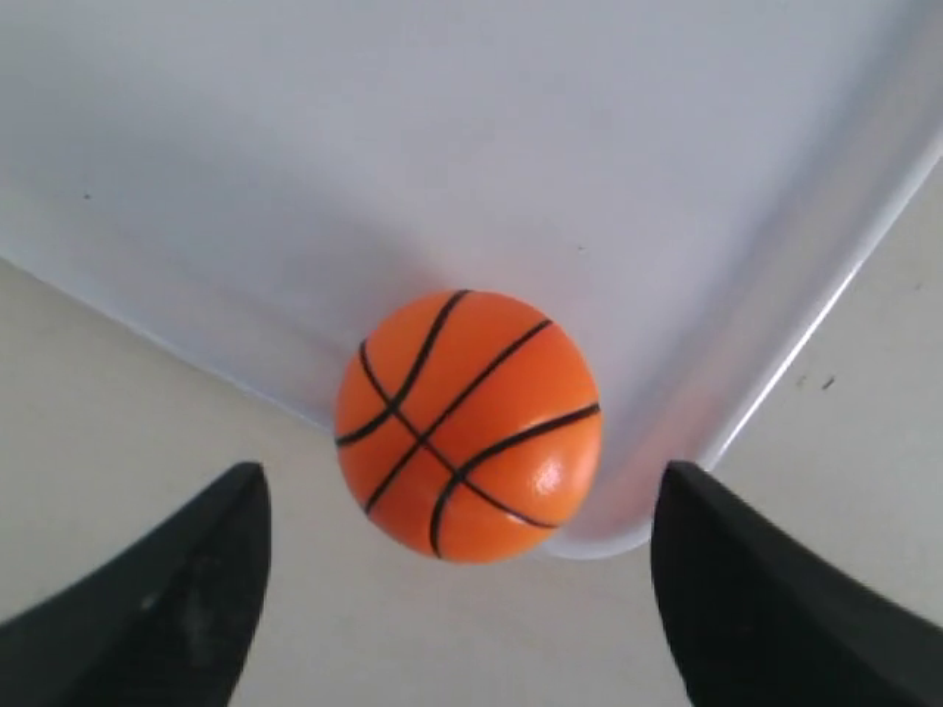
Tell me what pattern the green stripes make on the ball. The stripes on the ball are black, not green, and they curve and cross like the seams of a basketball.
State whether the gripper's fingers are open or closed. The gripper's fingers are open, with a wide gap between them.
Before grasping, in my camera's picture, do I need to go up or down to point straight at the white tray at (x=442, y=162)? Up.
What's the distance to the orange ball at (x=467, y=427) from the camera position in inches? 5.5 in.
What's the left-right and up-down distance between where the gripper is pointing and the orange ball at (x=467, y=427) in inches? Right 0.0 in / up 0.2 in.
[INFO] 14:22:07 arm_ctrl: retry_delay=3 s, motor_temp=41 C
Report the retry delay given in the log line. The retry delay is 3 s.
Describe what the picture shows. A small orange ball with black basketball-style lines sits over the edge of a white tray-like object on a pale surface, with two dark gripper fingers reaching in from the bottom corners.
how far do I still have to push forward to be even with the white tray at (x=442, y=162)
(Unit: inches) 3.4 in.
